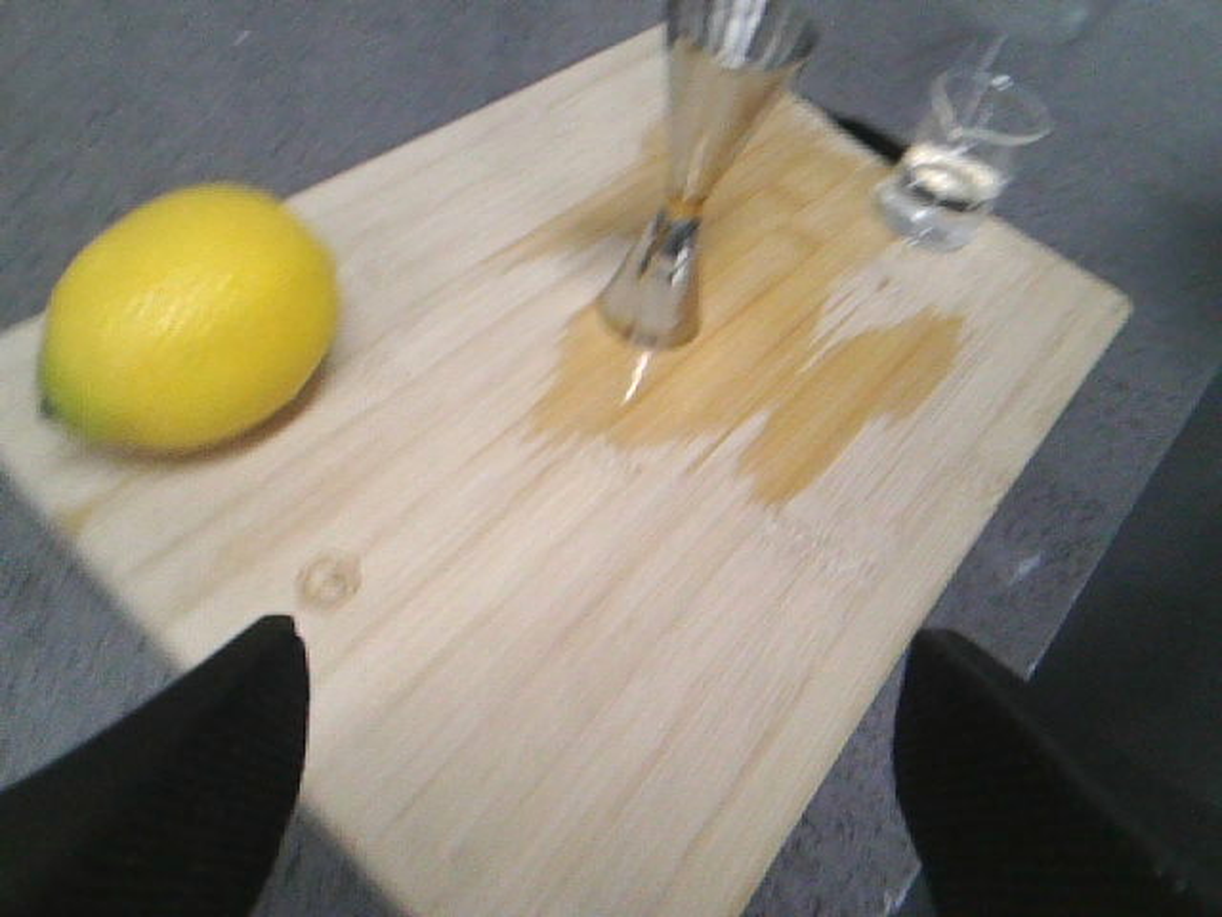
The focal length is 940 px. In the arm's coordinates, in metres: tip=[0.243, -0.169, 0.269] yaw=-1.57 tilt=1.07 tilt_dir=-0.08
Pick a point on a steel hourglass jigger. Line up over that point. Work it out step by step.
Steel hourglass jigger: pixel (711, 115)
Spot straight below the gripper: below the image
Error right in the image: about 0.036 m
Error up in the image: about 0.202 m
Image right, in the arm's axes = (cos(yaw), sin(yaw)) = (cos(-1.57), sin(-1.57)) = (0.001, -1.000)
Image up, in the arm's axes = (-sin(yaw), cos(yaw)) = (1.000, 0.001)
Move = error right * image right + error up * image up = 0.036 * (0.001, -1.000) + 0.202 * (1.000, 0.001) = (0.202, -0.036) m
Goal = tip + move = (0.243, -0.169) + (0.202, -0.036) = (0.445, -0.205) m
Distance to move = sqrt(0.202^2 + (-0.036)^2) = 0.205 m
Lined up before moving (within 0.02 m)? 0.205 >= 0.02, so no
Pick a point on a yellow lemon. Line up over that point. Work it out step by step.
Yellow lemon: pixel (193, 316)
Spot straight below the gripper: below the image
Error right in the image: about -0.096 m
Error up in the image: about 0.130 m
Image right, in the arm's axes = (cos(yaw), sin(yaw)) = (cos(-1.57), sin(-1.57)) = (0.001, -1.000)
Image up, in the arm's axes = (-sin(yaw), cos(yaw)) = (1.000, 0.001)
Move = error right * image right + error up * image up = -0.096 * (0.001, -1.000) + 0.130 * (1.000, 0.001) = (0.130, 0.096) m
Goal = tip + move = (0.243, -0.169) + (0.130, 0.096) = (0.373, -0.073) m
Distance to move = sqrt(0.130^2 + 0.096^2) = 0.162 m
Lined up before moving (within 0.02 m)? 0.162 >= 0.02, so no
